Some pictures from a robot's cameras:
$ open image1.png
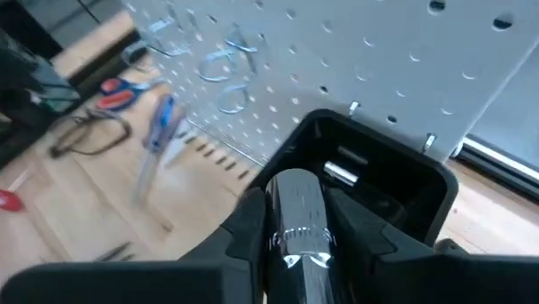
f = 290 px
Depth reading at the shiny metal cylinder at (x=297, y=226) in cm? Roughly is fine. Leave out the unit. 8
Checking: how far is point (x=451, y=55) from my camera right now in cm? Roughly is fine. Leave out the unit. 13
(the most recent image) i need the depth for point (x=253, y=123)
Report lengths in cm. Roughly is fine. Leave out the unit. 31
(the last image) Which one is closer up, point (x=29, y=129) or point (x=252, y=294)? point (x=252, y=294)
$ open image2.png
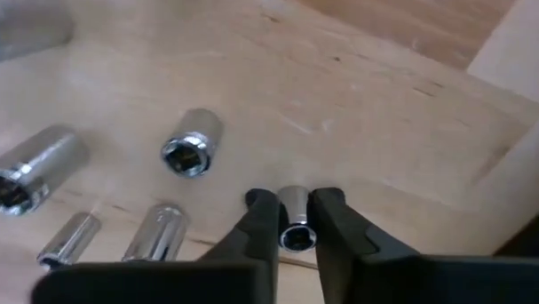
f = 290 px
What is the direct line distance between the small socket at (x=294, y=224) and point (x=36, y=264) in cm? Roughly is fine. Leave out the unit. 12
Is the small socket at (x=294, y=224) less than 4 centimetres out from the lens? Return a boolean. False
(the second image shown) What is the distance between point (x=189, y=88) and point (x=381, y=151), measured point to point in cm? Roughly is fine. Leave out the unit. 7
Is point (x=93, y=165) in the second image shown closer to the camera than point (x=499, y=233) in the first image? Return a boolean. True
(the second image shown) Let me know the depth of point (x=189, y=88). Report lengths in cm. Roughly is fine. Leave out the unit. 9
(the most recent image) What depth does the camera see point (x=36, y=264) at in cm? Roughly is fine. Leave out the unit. 13
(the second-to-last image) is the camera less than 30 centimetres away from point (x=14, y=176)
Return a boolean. False
